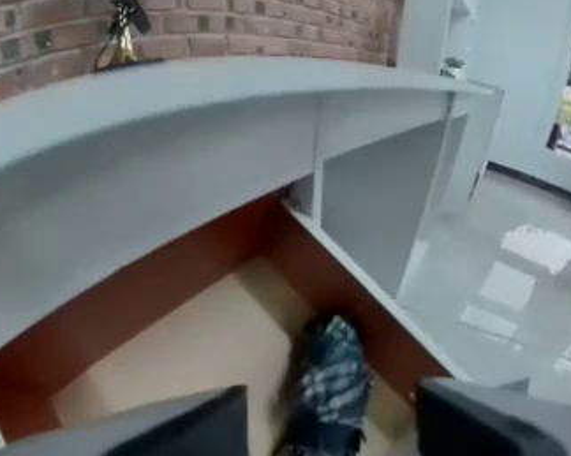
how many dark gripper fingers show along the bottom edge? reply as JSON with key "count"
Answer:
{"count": 2}
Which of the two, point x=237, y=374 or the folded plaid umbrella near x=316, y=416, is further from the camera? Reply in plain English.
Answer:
Seen from the camera, of point x=237, y=374 and the folded plaid umbrella near x=316, y=416 the further one is point x=237, y=374.
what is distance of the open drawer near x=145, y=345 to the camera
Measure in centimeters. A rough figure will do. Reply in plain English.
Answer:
The depth of the open drawer near x=145, y=345 is 23 cm.
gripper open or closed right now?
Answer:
The gripper is open.
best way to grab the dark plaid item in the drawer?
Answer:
Grip across its narrow middle, lift straight up
